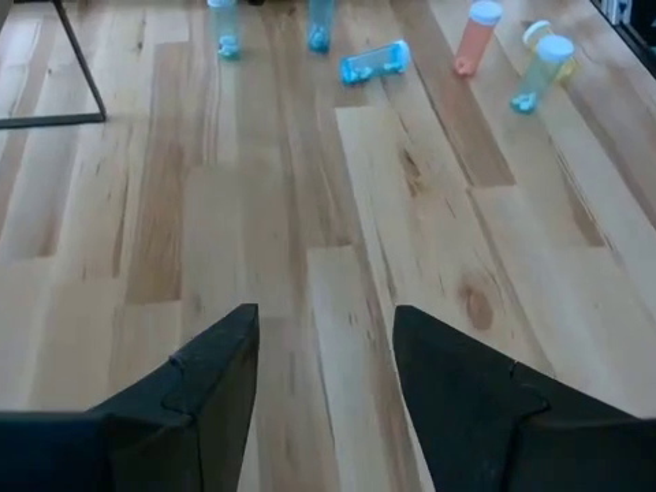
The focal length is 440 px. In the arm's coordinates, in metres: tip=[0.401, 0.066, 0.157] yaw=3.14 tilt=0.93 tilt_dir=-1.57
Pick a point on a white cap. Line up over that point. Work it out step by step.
White cap: pixel (554, 47)
Where the gripper would land: (316, 447)
Offset right in the image ≈ 0.195 m
Offset up in the image ≈ 0.279 m
Image right, in the arm's axes = (cos(yaw), sin(yaw)) = (cos(3.14), sin(3.14)) = (-1.000, 0.002)
Image up, in the arm's axes = (-sin(yaw), cos(yaw)) = (-0.002, -1.000)
Move = offset right × image right + offset up × image up = 0.195 × (-1.000, 0.002) + 0.279 × (-0.002, -1.000) = (-0.196, -0.279) m
Goal = tip + move = (0.401, 0.066) + (-0.196, -0.279) = (0.205, -0.213) m
Distance to move = √((-0.196)² + (-0.279)²) = 0.341 m
Lined up to begin with (within 0.02 m)? 0.341 ≥ 0.02, so no
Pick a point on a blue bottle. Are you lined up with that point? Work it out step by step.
Blue bottle: pixel (387, 60)
Where the gripper would land: (316, 447)
Offset right in the image ≈ 0.075 m
Offset up in the image ≈ 0.330 m
Image right, in the arm's axes = (cos(yaw), sin(yaw)) = (cos(3.14), sin(3.14)) = (-1.000, 0.002)
Image up, in the arm's axes = (-sin(yaw), cos(yaw)) = (-0.002, -1.000)
Move = offset right × image right + offset up × image up = 0.075 × (-1.000, 0.002) + 0.330 × (-0.002, -1.000) = (-0.076, -0.330) m
Goal = tip + move = (0.401, 0.066) + (-0.076, -0.330) = (0.325, -0.264) m
Distance to move = √((-0.076)² + (-0.330)²) = 0.339 m
Lined up (within 0.02 m)? 0.339 ≥ 0.02, so no
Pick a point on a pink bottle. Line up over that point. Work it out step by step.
Pink bottle: pixel (469, 56)
Where the gripper would land: (316, 447)
Offset right in the image ≈ 0.149 m
Offset up in the image ≈ 0.327 m
Image right, in the arm's axes = (cos(yaw), sin(yaw)) = (cos(3.14), sin(3.14)) = (-1.000, 0.002)
Image up, in the arm's axes = (-sin(yaw), cos(yaw)) = (-0.002, -1.000)
Move = offset right × image right + offset up × image up = 0.149 × (-1.000, 0.002) + 0.327 × (-0.002, -1.000) = (-0.150, -0.327) m
Goal = tip + move = (0.401, 0.066) + (-0.150, -0.327) = (0.251, -0.261) m
Distance to move = √((-0.150)² + (-0.327)²) = 0.360 m
Lined up to begin with (within 0.02 m)? 0.360 ≥ 0.02, so no
